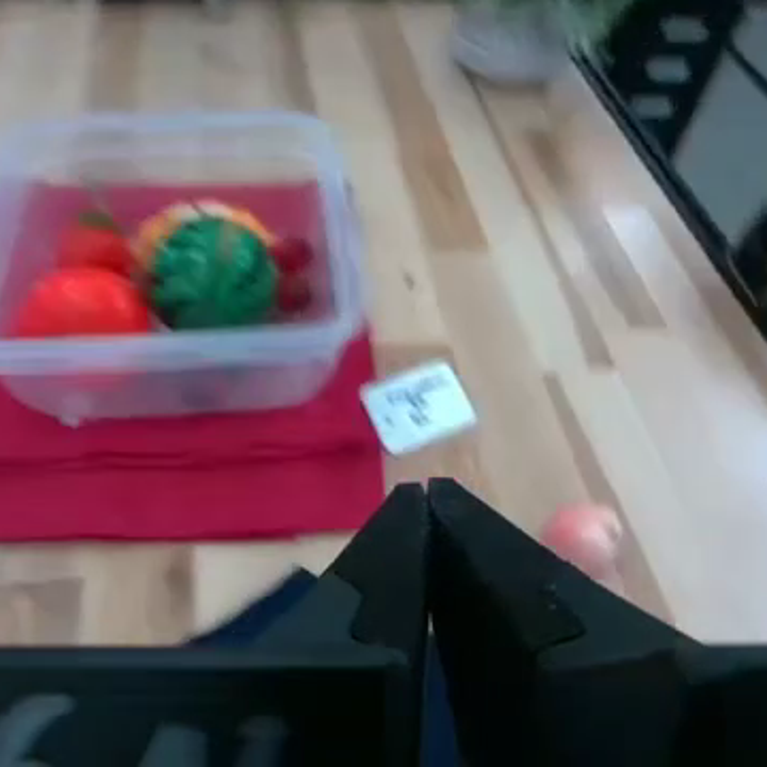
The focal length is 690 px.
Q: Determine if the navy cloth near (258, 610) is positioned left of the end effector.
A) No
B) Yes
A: B
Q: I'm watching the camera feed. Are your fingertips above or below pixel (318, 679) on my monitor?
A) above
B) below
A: A
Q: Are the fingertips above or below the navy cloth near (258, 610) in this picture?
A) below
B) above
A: B
